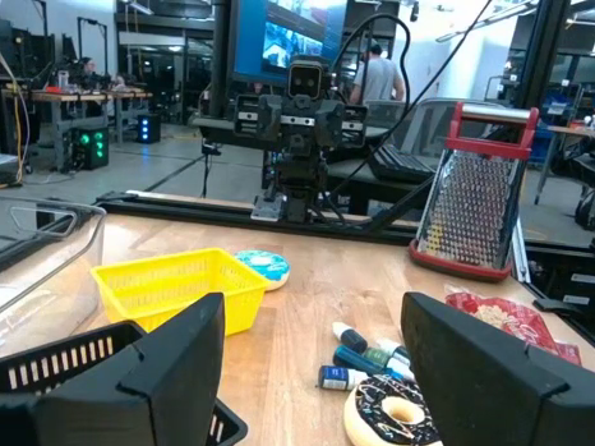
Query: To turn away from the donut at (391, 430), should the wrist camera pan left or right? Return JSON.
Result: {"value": "left"}
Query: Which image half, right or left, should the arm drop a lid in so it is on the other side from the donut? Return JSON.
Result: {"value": "left"}
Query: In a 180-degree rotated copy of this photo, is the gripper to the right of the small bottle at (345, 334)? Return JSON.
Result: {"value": "yes"}
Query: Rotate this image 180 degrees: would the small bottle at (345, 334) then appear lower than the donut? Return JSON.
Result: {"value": "yes"}
